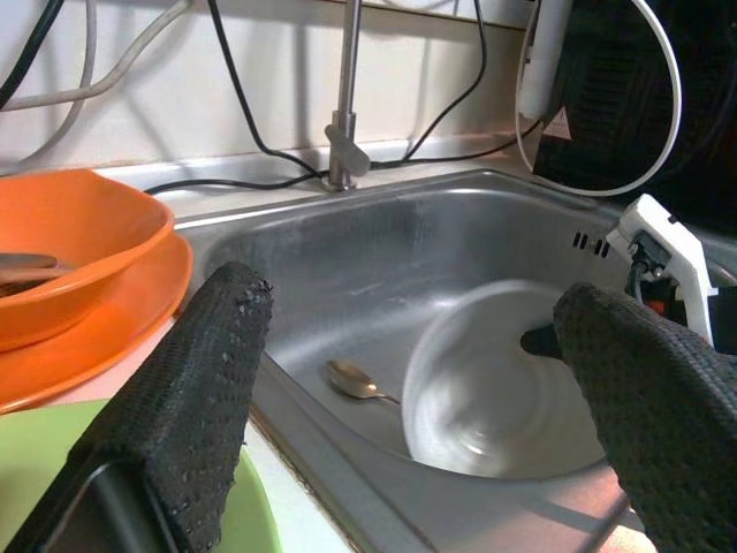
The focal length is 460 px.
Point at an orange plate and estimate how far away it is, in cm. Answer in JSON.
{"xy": [37, 371], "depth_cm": 23.4}
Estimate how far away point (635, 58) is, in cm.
54.3
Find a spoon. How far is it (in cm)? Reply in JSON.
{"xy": [349, 379], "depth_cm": 49.9}
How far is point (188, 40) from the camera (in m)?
0.440
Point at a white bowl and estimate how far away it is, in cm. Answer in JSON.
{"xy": [489, 409], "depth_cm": 36.5}
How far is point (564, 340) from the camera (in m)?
0.099
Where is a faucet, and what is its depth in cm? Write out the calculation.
Location: (349, 160)
Opposite edges: (343, 38), (349, 189)
Apparent size = √((349 - 343)² + (189 - 38)²) = 151 px
Actual size ≈ 16.2 cm
Distance = focal length × actual size / apparent size = 460 × 16.2 / 151 = 49.4 cm
